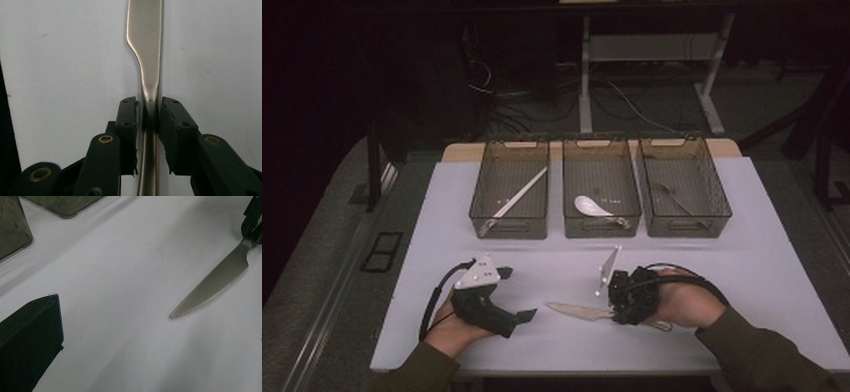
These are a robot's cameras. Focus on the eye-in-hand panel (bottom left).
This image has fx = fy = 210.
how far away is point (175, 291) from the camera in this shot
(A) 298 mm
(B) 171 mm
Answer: (B) 171 mm
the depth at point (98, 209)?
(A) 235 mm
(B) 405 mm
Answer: (A) 235 mm
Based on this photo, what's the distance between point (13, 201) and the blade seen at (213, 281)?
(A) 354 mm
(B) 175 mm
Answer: (B) 175 mm
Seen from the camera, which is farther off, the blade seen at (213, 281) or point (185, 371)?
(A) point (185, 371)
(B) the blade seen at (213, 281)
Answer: (B) the blade seen at (213, 281)
